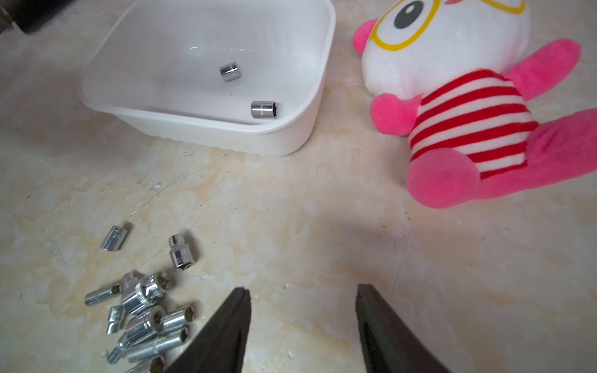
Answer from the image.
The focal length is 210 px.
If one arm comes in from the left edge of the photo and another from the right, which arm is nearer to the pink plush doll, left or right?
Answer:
right
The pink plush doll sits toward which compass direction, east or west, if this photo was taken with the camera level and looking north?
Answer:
east
